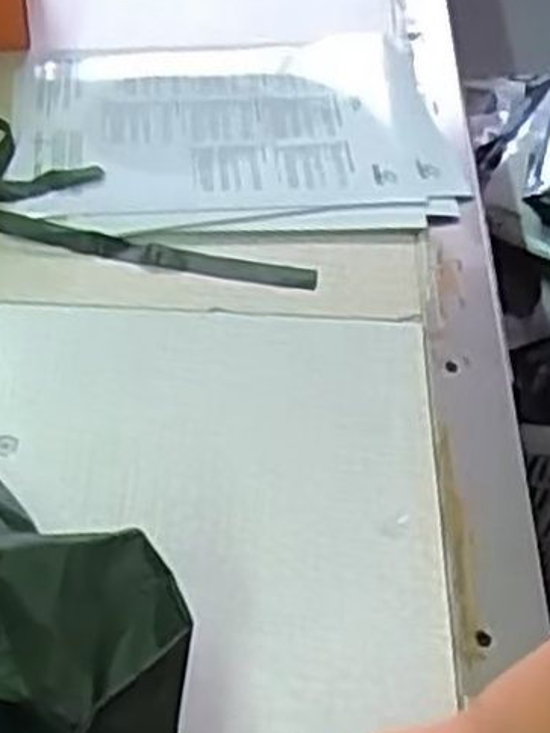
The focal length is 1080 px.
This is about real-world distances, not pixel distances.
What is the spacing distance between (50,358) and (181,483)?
123 millimetres

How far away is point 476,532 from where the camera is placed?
0.599m

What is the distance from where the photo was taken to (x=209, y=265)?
72.0cm

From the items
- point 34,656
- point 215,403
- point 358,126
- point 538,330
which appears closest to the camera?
point 34,656

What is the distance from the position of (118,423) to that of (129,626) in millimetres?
185

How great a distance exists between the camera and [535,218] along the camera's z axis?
122.4 cm

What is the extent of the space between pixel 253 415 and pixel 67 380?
114 mm

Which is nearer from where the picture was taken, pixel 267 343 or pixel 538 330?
pixel 267 343

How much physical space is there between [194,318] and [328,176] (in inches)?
6.57

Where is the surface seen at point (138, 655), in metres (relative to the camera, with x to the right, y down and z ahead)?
(-0.058, 0.124, 0.455)

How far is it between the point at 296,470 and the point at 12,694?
0.713ft

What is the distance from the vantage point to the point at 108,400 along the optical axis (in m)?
0.635

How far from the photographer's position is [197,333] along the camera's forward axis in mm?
678

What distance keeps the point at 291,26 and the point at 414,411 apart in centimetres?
54.2

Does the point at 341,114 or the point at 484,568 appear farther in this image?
the point at 341,114

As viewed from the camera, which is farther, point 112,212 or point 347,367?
point 112,212

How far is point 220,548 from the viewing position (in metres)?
0.573

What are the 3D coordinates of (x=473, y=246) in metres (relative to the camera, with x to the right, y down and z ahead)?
(0.135, -0.082, 0.754)

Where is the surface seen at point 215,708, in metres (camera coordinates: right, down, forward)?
(-0.028, 0.163, 0.510)

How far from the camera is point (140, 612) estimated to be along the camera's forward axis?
461mm

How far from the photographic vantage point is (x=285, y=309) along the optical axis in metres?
0.699

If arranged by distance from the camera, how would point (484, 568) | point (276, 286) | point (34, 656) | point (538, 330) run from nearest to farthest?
point (34, 656) → point (484, 568) → point (276, 286) → point (538, 330)

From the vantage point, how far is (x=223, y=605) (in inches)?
21.57
